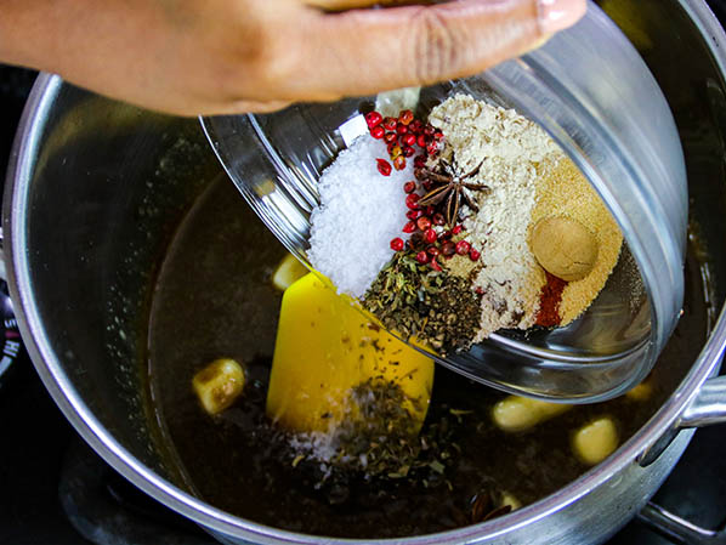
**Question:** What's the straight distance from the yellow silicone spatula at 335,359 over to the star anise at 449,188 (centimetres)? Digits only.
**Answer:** 7.4

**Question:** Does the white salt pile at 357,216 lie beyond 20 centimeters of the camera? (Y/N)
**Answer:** Y

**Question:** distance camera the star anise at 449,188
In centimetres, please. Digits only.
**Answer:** 36.9

